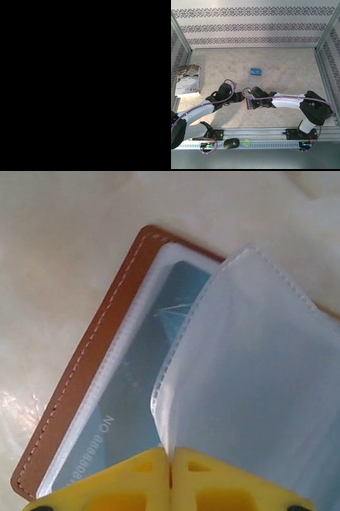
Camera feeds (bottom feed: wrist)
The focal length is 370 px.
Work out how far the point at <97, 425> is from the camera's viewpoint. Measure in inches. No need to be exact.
I'd estimate 5 inches.
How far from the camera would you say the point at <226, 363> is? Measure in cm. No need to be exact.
Somewhere near 12 centimeters.
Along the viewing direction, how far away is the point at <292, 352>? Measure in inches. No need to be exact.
Maybe 5 inches.
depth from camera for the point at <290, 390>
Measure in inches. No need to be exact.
5 inches from the camera.
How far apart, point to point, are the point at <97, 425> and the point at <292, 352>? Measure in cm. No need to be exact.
It's about 7 centimeters.
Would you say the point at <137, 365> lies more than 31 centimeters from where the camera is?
no
